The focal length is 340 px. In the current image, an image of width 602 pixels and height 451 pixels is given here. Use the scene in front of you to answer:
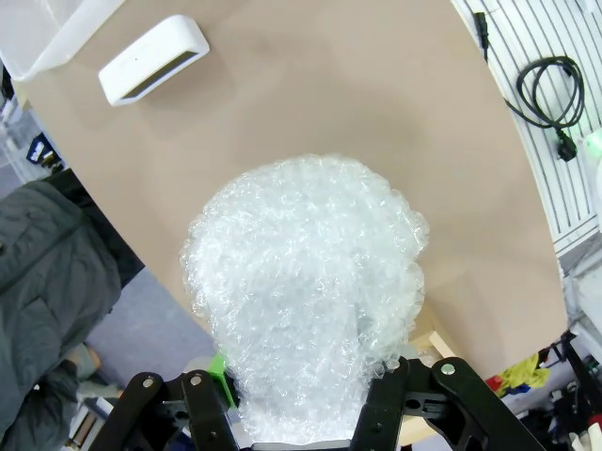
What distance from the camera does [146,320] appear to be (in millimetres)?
1883

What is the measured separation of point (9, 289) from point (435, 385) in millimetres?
603

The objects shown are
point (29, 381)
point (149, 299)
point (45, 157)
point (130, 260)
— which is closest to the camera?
point (29, 381)

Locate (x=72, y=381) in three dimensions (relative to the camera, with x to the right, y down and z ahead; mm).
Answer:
(-475, 309, 542)

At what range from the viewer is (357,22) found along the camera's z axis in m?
0.357

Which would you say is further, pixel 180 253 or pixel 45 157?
pixel 45 157

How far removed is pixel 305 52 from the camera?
37.9 cm

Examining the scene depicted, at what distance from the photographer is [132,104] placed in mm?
418

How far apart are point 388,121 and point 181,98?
10.76 inches

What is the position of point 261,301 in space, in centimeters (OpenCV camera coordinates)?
(-1.3, 2.1, 10.1)

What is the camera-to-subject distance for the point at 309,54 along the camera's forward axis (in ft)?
1.245

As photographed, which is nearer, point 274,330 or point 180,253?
point 274,330

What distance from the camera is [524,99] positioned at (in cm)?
47.4

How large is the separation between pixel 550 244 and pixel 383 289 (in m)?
0.519

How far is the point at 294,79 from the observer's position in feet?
1.294

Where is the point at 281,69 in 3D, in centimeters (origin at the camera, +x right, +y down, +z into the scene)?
(-2.7, -20.0, 39.0)

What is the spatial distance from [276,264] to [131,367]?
101.28 inches

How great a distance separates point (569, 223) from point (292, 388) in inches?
29.12

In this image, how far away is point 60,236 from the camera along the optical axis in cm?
54.0

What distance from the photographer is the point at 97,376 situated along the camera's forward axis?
88.31 inches

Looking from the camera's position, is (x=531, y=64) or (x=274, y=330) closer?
(x=274, y=330)

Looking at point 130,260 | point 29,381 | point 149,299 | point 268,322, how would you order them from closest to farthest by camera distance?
point 268,322, point 29,381, point 130,260, point 149,299

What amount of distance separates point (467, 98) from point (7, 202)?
81.2cm
